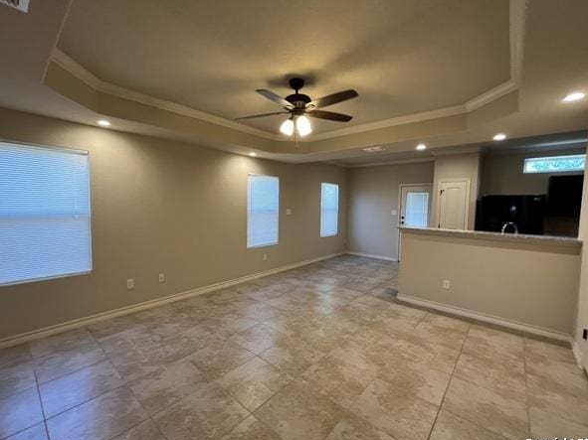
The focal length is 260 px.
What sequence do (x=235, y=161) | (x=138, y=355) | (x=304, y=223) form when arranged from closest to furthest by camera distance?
1. (x=138, y=355)
2. (x=235, y=161)
3. (x=304, y=223)

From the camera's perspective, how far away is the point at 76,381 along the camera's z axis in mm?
2135

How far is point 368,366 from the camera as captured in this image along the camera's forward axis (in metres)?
2.44

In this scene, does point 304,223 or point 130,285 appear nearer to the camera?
point 130,285

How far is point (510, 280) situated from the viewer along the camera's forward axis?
333cm

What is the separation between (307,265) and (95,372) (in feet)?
14.8

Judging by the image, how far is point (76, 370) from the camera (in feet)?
7.45

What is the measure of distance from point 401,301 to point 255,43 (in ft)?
12.7

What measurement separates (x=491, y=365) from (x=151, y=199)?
435 cm

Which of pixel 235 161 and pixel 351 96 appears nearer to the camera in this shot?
pixel 351 96

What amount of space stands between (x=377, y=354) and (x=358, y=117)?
9.90 ft

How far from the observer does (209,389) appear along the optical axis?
2.09 m

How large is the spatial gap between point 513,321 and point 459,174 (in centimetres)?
301

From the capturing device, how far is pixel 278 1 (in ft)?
5.21

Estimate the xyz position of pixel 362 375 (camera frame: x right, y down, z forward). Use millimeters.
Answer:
(594, 1364, 2315)

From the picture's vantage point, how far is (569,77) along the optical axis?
187cm

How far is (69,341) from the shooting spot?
275 centimetres

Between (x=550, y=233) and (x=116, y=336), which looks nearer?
(x=116, y=336)

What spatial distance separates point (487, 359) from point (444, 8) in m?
2.99

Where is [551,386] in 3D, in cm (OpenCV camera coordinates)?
(213, 139, 224)

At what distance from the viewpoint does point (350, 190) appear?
304 inches

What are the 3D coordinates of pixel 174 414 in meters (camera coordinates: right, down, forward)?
(-0.85, 1.38, 1.83)

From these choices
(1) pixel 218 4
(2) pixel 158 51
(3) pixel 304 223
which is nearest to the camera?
(1) pixel 218 4
